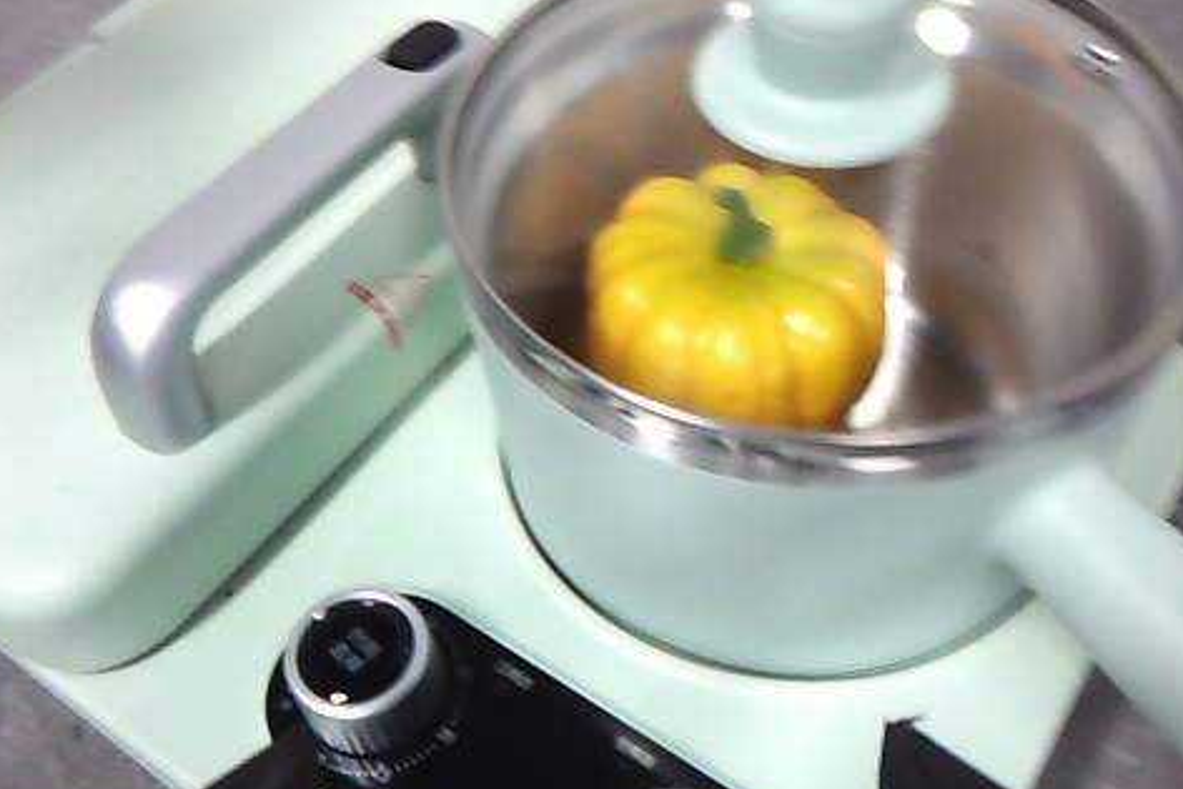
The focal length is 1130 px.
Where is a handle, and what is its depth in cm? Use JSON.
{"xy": [159, 294], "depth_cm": 25.4}
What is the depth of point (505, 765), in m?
0.257
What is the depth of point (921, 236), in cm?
30.2
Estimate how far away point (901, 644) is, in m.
0.257
